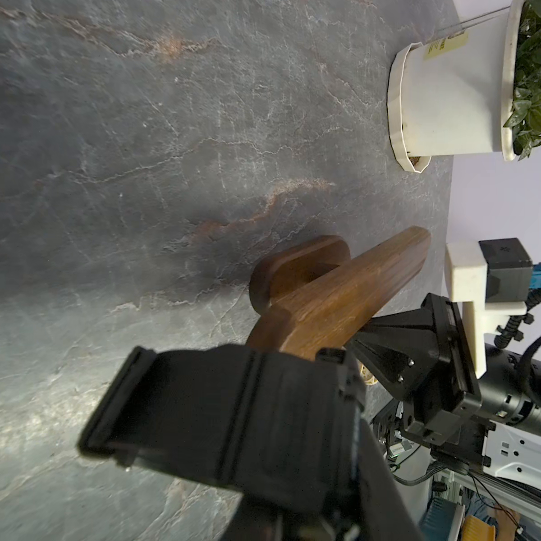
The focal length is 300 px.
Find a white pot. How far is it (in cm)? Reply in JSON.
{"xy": [453, 77], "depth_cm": 35.8}
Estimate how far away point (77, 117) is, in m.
0.14
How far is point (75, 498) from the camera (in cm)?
15.9
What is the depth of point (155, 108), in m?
0.17
